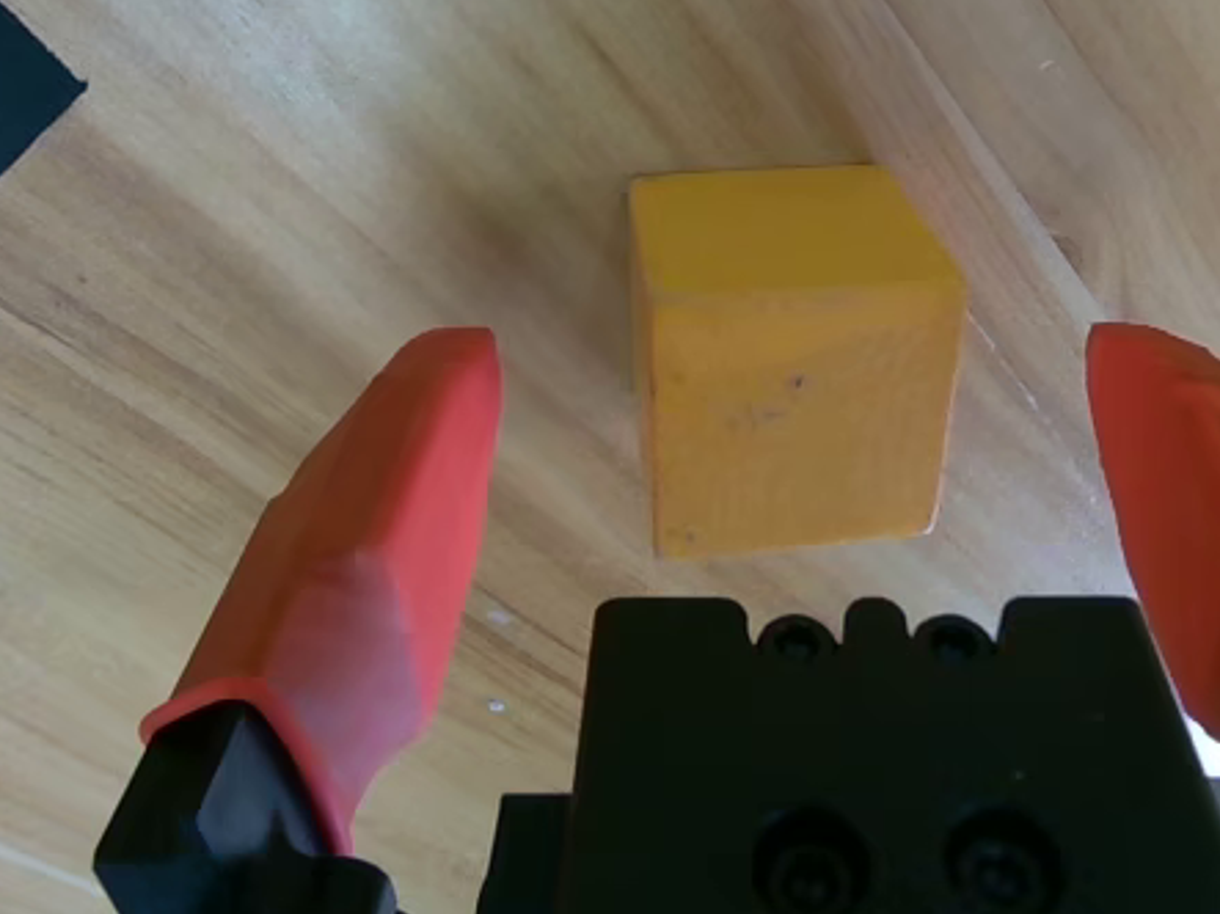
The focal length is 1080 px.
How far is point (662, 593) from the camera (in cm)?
20.0
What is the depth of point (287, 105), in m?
0.144
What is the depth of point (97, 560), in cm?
17.2
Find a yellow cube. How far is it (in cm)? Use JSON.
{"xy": [786, 362], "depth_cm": 13.0}
